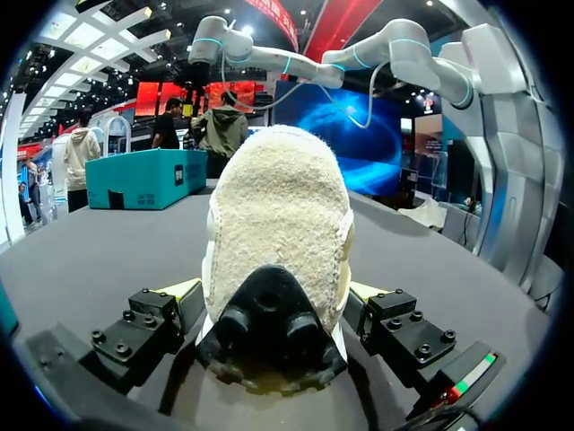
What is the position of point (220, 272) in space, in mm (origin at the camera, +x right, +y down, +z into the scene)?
(-21, 20, 61)

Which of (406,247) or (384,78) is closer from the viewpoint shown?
(406,247)

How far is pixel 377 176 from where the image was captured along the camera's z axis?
2481 millimetres

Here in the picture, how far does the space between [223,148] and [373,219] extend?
5.806ft

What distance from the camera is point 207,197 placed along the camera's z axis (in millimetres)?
522

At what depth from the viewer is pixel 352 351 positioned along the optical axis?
0.095 meters

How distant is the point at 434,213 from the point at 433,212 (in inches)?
0.70

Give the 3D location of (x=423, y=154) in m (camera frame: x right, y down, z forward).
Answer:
(3.725, -1.573, 3.745)

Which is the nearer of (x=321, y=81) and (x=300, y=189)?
(x=300, y=189)

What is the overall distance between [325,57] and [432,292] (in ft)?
2.724

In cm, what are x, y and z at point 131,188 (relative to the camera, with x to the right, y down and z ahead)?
(-35.8, -6.5, 34.6)

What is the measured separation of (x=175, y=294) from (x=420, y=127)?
18.965 ft

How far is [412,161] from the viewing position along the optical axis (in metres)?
4.162

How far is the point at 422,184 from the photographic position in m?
3.817

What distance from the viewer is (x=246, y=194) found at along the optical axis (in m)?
0.062

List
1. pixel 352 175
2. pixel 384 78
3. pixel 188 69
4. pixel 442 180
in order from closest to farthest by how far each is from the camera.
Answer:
pixel 188 69
pixel 442 180
pixel 352 175
pixel 384 78

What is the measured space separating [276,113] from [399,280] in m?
2.339

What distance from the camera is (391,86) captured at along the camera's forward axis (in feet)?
12.460

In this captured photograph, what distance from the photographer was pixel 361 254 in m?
0.231

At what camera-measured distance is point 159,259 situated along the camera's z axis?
0.621 feet

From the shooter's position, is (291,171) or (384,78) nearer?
(291,171)

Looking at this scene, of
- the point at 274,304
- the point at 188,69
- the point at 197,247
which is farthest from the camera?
the point at 188,69

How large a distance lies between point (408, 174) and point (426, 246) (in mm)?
4705
